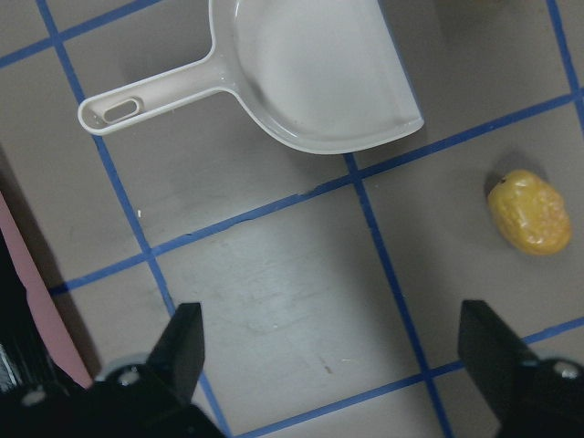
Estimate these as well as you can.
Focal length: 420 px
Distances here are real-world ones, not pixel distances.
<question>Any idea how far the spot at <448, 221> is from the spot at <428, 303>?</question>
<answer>Around 9.1 centimeters, point to point.</answer>
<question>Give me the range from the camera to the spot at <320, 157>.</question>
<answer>I'd say 44.7 centimeters.</answer>
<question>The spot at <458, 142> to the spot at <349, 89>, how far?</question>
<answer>Roughly 13.1 centimeters in a straight line.</answer>
